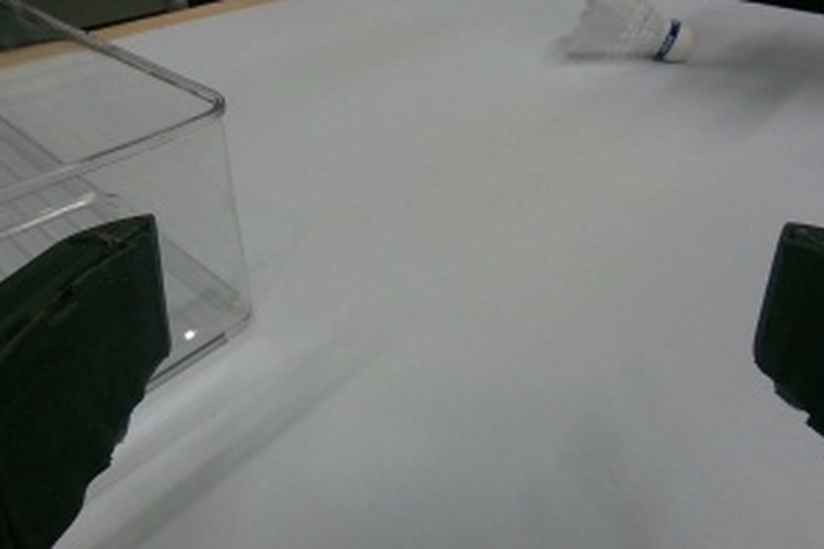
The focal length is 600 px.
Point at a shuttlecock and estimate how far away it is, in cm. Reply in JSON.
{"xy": [631, 26], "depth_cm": 40.6}
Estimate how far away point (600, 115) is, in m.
0.341
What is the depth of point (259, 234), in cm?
24.3
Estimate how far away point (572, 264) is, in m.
0.231
